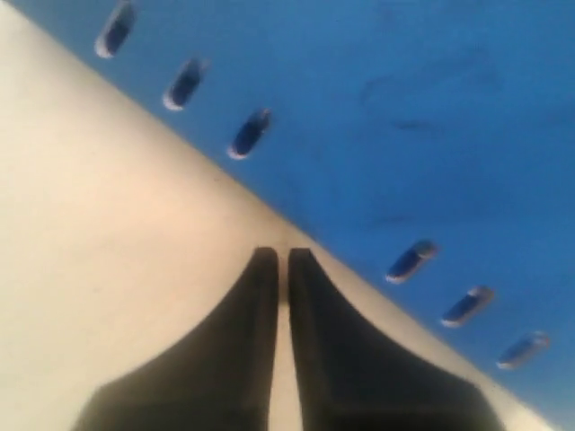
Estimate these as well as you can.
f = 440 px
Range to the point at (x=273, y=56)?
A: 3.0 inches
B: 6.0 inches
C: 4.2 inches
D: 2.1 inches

C

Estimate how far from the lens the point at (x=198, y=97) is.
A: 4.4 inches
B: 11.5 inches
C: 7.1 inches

A

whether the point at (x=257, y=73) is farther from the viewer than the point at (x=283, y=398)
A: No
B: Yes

A

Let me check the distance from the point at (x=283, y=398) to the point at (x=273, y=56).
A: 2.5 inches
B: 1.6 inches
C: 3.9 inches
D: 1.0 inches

C

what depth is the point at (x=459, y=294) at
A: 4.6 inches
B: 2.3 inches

A

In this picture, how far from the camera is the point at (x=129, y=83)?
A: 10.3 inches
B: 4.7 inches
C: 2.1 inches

B

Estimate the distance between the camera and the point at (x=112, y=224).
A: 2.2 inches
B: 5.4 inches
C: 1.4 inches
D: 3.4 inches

B

